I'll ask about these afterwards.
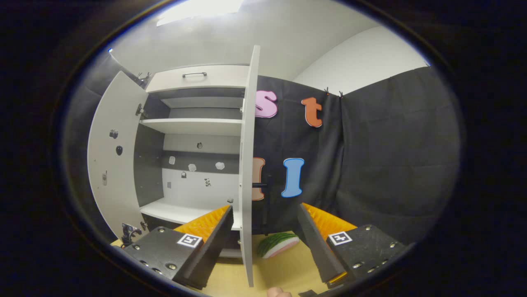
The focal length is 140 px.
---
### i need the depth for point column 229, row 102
631mm

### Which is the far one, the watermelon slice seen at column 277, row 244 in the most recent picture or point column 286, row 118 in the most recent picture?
point column 286, row 118 in the most recent picture

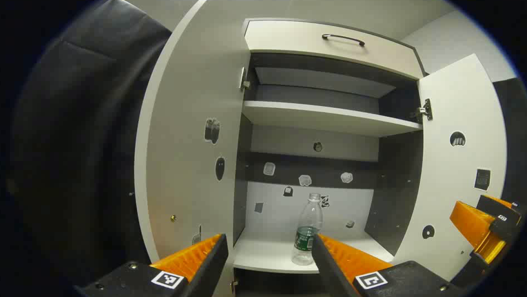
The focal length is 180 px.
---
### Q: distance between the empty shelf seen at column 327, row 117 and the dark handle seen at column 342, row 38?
271mm

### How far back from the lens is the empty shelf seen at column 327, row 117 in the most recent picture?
427mm

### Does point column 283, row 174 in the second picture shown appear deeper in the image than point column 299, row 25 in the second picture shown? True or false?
true

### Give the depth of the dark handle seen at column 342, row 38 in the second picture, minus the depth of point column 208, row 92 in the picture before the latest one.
-115mm

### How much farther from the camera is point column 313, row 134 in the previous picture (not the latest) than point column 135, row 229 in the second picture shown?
410mm

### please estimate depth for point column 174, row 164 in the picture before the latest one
644mm

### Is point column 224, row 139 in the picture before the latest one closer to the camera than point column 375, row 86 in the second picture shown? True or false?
false

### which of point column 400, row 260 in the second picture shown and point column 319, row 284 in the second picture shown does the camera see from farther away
point column 319, row 284 in the second picture shown

